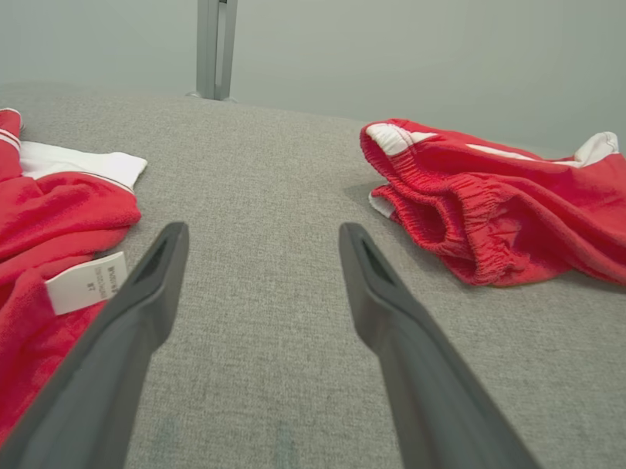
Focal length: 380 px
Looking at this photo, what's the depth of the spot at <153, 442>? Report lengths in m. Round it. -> approximately 0.14 m
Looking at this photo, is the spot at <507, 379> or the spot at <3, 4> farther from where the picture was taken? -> the spot at <3, 4>
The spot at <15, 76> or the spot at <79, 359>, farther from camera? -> the spot at <15, 76>
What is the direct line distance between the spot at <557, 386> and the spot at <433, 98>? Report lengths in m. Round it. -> approximately 0.59 m
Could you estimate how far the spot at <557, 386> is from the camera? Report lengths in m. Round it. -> approximately 0.20 m
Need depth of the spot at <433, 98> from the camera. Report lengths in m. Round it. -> approximately 0.69 m
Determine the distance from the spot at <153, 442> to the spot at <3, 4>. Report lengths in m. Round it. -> approximately 0.76 m
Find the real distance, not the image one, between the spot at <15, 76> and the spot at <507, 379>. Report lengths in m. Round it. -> approximately 0.84 m
